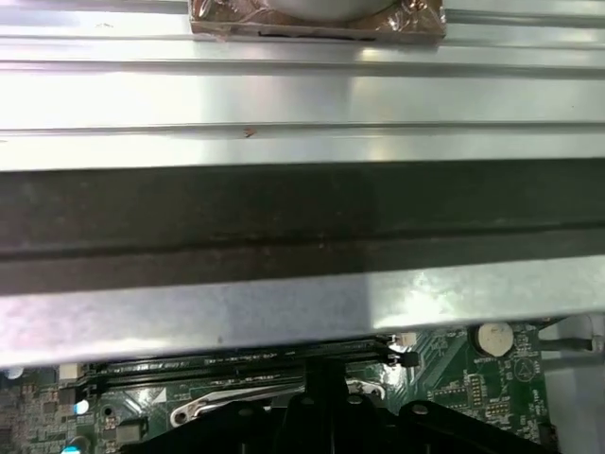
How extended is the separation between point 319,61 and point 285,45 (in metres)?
0.022

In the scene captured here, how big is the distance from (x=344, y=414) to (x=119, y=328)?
3.49 inches

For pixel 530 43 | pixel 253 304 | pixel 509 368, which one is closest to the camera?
pixel 253 304

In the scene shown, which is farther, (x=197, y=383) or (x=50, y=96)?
(x=50, y=96)

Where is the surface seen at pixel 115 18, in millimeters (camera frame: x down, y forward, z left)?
(-124, 216, 108)

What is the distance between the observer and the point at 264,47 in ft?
0.743

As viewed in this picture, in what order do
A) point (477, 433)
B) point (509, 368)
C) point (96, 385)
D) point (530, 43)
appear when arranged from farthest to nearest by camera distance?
point (530, 43) > point (509, 368) > point (96, 385) > point (477, 433)

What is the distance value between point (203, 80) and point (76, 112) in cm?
7.2

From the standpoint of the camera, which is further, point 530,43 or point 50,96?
point 530,43

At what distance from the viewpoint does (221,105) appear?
0.217m

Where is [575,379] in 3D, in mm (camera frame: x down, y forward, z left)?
(88, 219, -162)

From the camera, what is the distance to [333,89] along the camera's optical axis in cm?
22.9

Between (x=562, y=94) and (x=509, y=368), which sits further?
(x=562, y=94)

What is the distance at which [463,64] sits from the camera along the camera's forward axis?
24.5 cm

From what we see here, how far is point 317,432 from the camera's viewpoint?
0.094m

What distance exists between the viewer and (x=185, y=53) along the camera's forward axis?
21.9 cm

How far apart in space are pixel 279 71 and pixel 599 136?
216 millimetres

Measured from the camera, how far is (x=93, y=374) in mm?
161

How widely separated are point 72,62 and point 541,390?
12.41 inches

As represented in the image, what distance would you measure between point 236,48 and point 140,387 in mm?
192

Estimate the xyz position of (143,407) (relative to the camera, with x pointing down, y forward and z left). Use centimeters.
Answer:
(8.1, 17.1, 7.2)

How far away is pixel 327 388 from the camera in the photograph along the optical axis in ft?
0.411

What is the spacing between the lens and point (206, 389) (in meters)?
0.175
